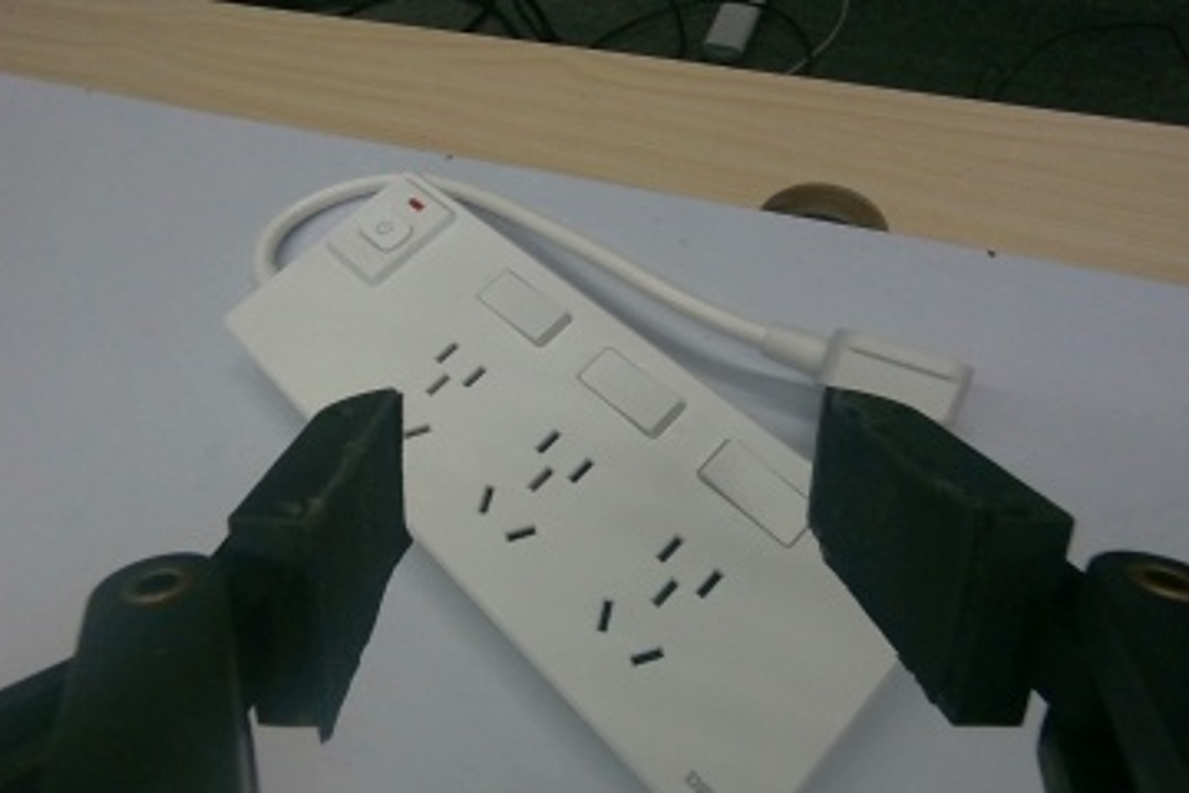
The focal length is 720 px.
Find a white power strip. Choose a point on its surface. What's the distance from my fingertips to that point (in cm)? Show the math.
Where the fingertips would meet: pixel (600, 437), depth ≈ 11.2 cm
White power strip: pixel (606, 497), depth ≈ 18.8 cm
Forward = object depth − fingertip depth = 18.8 − 11.2 = 7.6 cm
Right of the fingertips ≈ 0.7 cm
Down from the fingertips ≈ 2.0 cm
Straight-line distance = √(forward² + right² + down²) = √(7.6² + 0.7² + 2.0²) = 7.9 cm
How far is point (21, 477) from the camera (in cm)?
25.0
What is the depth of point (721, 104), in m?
0.309
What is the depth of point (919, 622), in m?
0.077
